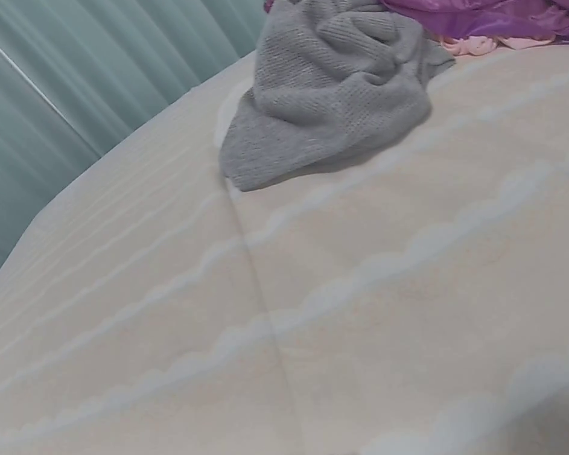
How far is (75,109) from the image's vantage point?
1.25 meters

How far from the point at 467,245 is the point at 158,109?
148.5 cm

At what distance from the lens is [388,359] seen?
11.4 centimetres

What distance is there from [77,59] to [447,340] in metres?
1.60

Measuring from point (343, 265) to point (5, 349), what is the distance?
17.29 inches

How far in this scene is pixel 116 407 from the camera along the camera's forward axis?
0.14m

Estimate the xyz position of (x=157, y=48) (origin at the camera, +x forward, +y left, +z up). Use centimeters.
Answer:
(123.0, 48.8, 79.0)

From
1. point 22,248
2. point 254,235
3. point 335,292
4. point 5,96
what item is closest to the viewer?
point 335,292

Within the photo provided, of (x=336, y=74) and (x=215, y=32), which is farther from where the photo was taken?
(x=215, y=32)

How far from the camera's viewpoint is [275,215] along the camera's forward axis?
219mm

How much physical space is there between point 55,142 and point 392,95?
1620mm

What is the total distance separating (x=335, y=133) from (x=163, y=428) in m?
0.20

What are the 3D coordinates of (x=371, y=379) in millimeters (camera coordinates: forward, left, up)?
(111, -35, -55)

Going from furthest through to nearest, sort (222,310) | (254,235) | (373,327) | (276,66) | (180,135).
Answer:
(180,135)
(276,66)
(254,235)
(222,310)
(373,327)

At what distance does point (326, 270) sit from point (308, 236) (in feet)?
0.10

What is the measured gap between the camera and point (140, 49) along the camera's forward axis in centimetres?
121.1

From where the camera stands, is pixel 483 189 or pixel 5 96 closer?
pixel 483 189

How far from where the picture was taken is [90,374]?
17.6 centimetres

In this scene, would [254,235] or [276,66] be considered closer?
[254,235]

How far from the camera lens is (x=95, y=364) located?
0.18 m

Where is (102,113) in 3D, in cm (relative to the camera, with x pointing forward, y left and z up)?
(129.6, 79.3, 57.2)

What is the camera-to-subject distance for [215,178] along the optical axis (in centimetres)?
31.1

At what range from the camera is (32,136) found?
4.073ft
